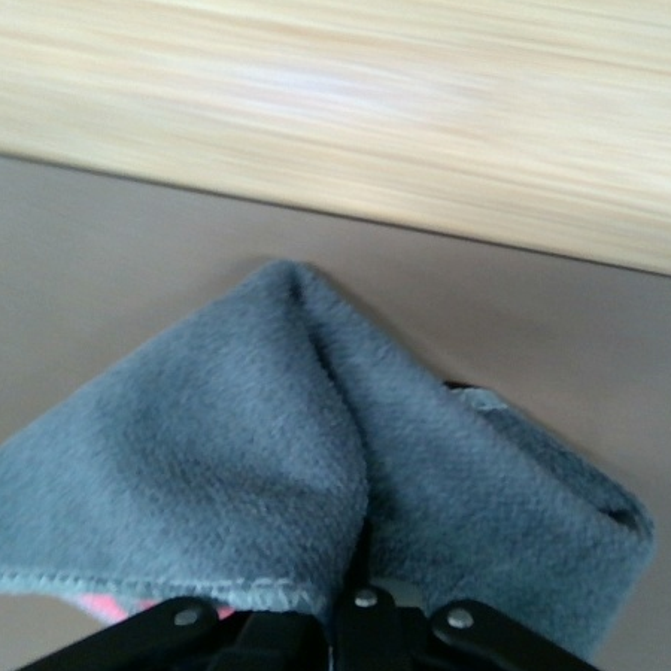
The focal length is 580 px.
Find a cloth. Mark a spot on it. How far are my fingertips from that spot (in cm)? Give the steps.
Where the fingertips would meet: at (344, 555), depth ≈ 16.4 cm
Cloth: at (218, 468), depth ≈ 12.6 cm
Forward = object depth - fingertip depth = 12.6 - 16.4 = -3.8 cm
Right of the fingertips ≈ -2.5 cm
Down from the fingertips ≈ -3.3 cm
Straight-line distance = √(forward² + right² + down²) = √((-3.8)² + (-2.5)² + (-3.3)²) = 5.6 cm
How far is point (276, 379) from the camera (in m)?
0.132
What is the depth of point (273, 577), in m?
0.112
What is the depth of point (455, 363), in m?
0.145
